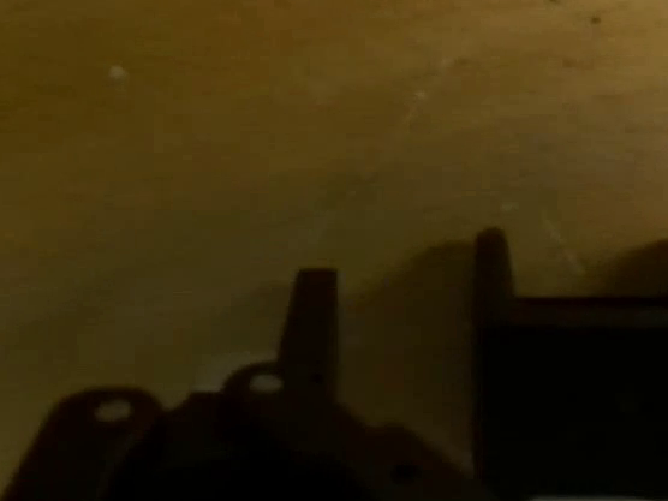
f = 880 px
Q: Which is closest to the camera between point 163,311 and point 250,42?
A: point 250,42
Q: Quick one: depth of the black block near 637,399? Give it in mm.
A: approximately 138mm
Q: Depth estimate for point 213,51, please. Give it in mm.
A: approximately 152mm
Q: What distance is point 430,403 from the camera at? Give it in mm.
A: approximately 199mm
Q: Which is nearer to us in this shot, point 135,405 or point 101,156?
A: point 135,405
